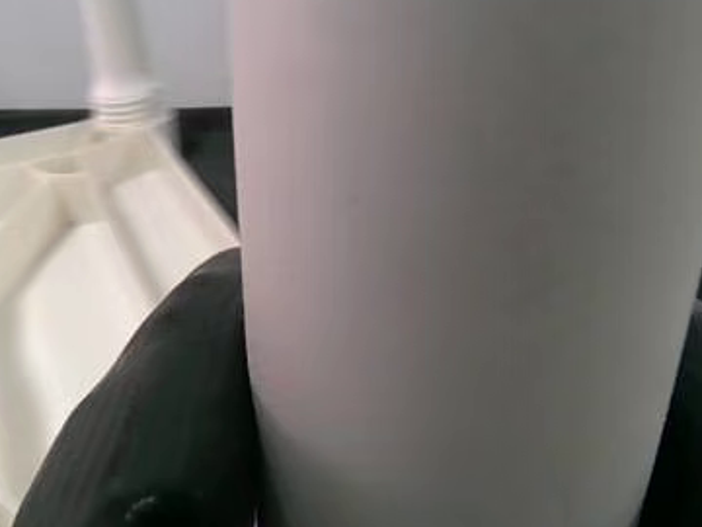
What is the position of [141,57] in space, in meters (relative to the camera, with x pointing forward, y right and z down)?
(0.481, -0.130, -0.128)

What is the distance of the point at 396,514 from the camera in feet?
0.201

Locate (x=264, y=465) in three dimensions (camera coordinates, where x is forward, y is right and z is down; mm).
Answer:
(69, -8, 17)

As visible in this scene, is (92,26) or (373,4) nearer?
(373,4)

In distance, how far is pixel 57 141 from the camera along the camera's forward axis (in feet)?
1.569

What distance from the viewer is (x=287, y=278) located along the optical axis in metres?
0.059

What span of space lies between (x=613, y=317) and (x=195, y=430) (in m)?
0.032

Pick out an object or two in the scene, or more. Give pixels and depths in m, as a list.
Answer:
- upright table leg (513, 145): 0.051 m

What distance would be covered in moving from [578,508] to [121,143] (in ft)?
1.499

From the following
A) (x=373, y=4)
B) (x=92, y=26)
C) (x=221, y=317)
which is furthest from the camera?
(x=92, y=26)

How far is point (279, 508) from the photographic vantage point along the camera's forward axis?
0.069 m

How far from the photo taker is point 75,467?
6.0 centimetres

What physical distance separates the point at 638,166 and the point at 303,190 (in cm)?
2.3

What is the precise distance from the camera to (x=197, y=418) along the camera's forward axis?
62 millimetres

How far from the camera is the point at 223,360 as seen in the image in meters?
0.067

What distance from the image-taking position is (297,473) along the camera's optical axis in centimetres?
6.5

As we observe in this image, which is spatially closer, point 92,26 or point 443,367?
point 443,367

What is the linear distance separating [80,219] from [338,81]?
409 millimetres
